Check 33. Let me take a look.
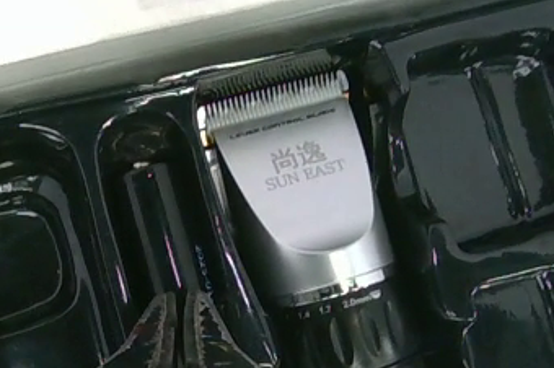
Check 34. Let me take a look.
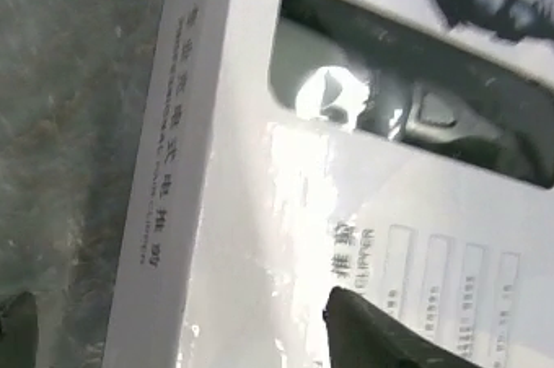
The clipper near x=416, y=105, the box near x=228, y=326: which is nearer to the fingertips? The box.
